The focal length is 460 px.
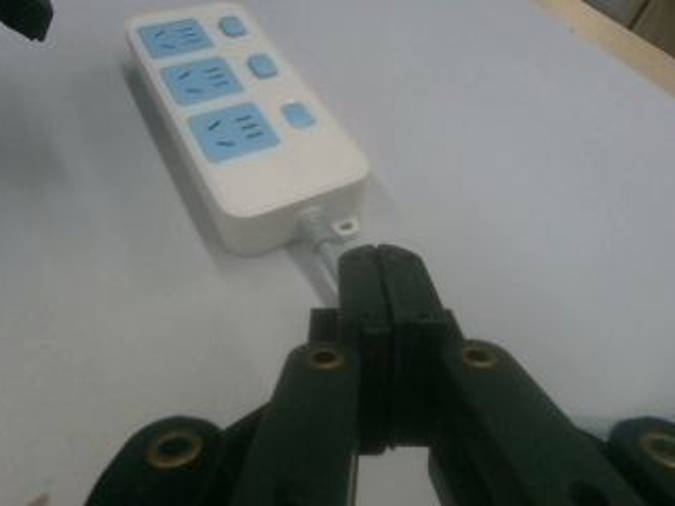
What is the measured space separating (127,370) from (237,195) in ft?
0.262

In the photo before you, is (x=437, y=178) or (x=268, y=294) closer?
(x=268, y=294)

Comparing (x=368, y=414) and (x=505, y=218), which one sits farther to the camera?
(x=505, y=218)

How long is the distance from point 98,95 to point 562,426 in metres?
0.282

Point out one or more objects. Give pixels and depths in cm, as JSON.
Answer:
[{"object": "strip", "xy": [241, 131], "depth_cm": 21.1}]

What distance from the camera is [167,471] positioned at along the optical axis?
5.3 cm

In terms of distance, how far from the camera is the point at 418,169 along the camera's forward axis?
25.2 cm

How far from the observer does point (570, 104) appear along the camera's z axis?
0.302 metres

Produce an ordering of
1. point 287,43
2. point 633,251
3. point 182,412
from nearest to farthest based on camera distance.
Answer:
1. point 182,412
2. point 633,251
3. point 287,43

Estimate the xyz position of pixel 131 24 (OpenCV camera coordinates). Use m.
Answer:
(-0.115, -0.128, 0.254)

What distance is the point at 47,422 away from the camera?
15.9 centimetres

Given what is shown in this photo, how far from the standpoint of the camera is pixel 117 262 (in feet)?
0.649

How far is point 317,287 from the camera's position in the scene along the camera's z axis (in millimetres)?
202

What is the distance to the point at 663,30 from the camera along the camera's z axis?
1551 millimetres

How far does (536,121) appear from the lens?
0.288 m

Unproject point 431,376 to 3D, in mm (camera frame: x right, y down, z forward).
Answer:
(16, 20, 76)

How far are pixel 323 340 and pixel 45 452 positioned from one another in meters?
0.131
